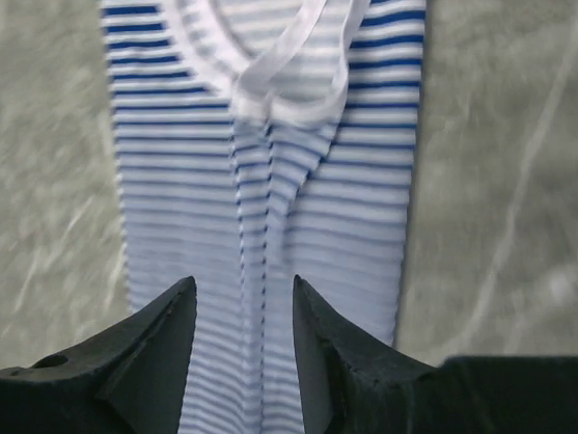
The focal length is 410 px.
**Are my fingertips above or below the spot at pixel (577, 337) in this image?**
Above.

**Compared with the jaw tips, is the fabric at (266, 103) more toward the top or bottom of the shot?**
Top.

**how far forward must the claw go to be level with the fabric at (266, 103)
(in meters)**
~0.123 meters.

